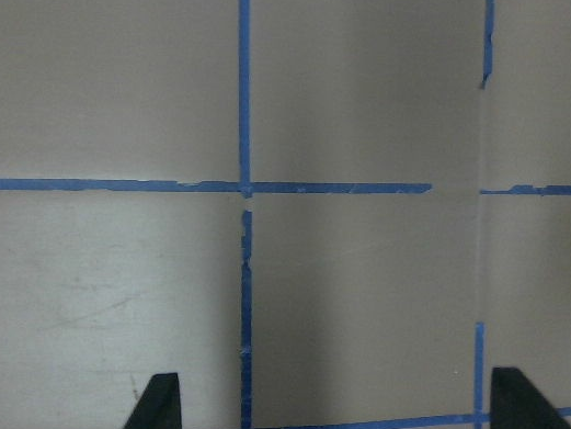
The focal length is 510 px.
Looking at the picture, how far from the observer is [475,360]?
530mm

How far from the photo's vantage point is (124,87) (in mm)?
455

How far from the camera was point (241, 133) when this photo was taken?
0.474 metres

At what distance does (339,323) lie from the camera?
50.4 centimetres

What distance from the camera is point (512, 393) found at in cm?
13.2

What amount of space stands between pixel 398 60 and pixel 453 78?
0.196 ft

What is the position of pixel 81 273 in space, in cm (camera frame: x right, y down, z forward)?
(-18.4, 5.3, 46.4)

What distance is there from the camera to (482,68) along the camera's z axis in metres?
0.505

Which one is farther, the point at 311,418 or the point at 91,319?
the point at 311,418

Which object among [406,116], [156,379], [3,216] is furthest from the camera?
[406,116]

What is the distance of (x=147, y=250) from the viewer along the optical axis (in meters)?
0.471

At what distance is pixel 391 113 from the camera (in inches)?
19.46

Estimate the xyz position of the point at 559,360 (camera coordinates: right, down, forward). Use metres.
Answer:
(0.294, 0.156, 0.545)

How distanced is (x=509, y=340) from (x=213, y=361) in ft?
1.006

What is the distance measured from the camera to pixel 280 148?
481mm

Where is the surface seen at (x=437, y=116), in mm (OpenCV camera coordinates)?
(152, -97, 502)

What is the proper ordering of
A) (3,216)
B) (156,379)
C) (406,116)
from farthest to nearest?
(406,116) → (3,216) → (156,379)

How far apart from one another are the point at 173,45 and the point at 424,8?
0.245m

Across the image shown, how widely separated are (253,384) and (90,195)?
0.235 metres

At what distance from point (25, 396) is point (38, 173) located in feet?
0.661

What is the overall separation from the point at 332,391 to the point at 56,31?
42.2 cm

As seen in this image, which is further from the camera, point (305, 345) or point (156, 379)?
point (305, 345)

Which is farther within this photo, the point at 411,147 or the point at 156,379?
the point at 411,147
